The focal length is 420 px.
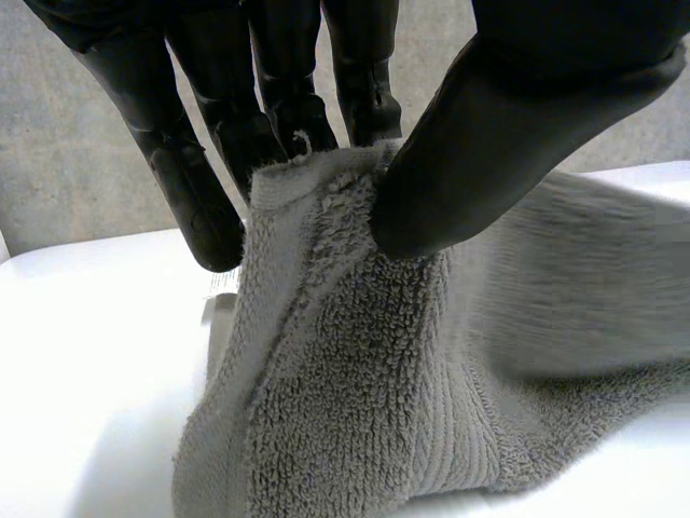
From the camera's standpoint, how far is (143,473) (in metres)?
0.234

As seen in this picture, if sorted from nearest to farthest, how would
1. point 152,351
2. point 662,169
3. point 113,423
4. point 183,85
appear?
point 113,423 < point 152,351 < point 183,85 < point 662,169

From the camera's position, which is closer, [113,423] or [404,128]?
[113,423]

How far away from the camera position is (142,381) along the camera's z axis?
0.992 feet

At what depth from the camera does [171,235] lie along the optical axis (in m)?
0.595

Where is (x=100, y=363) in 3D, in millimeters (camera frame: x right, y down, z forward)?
(-190, 78, 325)

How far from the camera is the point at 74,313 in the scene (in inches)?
15.60

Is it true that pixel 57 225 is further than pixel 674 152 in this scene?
No

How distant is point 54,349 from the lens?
0.343 metres

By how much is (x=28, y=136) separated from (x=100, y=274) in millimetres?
229

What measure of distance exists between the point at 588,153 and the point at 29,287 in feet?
2.971

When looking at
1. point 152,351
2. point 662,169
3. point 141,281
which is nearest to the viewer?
point 152,351

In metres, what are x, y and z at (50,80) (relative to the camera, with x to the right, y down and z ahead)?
(-0.376, -0.232, 0.533)

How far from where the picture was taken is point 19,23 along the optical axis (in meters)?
0.508

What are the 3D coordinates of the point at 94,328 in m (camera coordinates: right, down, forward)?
(-0.222, 0.058, 0.371)

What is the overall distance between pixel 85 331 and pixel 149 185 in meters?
0.297

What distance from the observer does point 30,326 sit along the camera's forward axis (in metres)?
0.377

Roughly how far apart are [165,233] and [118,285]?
170mm

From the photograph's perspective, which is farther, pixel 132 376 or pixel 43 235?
pixel 43 235

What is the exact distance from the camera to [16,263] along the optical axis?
52.3 cm

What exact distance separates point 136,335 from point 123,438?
0.120 meters

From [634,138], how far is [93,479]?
0.988m

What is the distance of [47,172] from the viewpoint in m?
0.562
